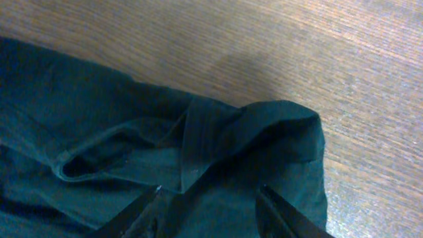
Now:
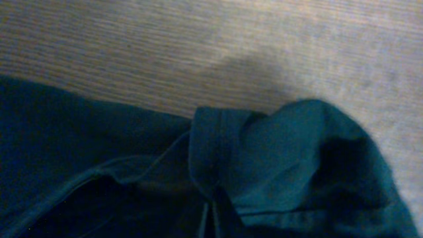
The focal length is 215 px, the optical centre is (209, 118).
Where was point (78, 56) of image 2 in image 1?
[128, 19]
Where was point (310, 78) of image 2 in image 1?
[289, 66]
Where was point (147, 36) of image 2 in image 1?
[178, 15]
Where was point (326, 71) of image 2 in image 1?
[301, 64]
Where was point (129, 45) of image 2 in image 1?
[164, 19]
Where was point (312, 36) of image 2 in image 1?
[296, 37]
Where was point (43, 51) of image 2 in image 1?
[106, 12]
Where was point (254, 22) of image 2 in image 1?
[256, 19]
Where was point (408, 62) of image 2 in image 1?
[365, 70]
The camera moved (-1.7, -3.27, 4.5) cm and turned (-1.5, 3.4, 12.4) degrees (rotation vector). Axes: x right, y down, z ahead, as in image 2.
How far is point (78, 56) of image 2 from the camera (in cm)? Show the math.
In image 1: (128, 19)
Lens distortion: small
Without the rotation = (128, 19) rotated by (1.5, -3.4, -12.4) degrees = (91, 31)
Disparity in y = 31 - 56 = -25 px
Pixels from centre = 31 - 118 = -87 px
Depth = (focal length * move down - pixels from centre * move ahead) / disparity = (215 * (-3.27) - (-87) * 4.5) / (-25) = (-703.05 - (-391.5)) / (-25) = -311.55 / (-25) = 12.5 cm
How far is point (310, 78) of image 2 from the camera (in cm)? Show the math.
In image 1: (289, 66)
Lens distortion: small
Without the rotation = (289, 66) rotated by (1.5, -3.4, -12.4) degrees = (262, 47)
Disparity in x = 262 - 310 = -48 px
Pixels from centre = 262 - 209 = 53 px
Depth = (focal length * move right - pixels from centre * move ahead) / disparity = (215 * (-1.7) - 53 * 4.5) / (-48) = (-365.5 - 238.5) / (-48) = -604 / (-48) = 12.6 cm
